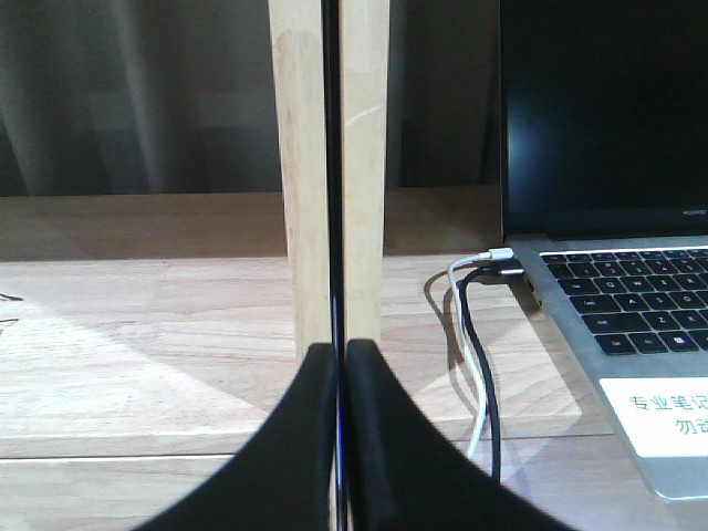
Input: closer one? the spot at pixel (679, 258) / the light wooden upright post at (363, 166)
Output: the light wooden upright post at (363, 166)
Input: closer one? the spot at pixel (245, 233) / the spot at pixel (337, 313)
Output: the spot at pixel (337, 313)
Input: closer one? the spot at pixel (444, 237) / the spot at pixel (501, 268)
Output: the spot at pixel (501, 268)
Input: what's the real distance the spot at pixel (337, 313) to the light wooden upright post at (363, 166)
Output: 5.9 cm
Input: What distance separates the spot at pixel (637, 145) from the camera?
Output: 43.6 cm
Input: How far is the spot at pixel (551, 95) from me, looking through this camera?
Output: 42.9 cm
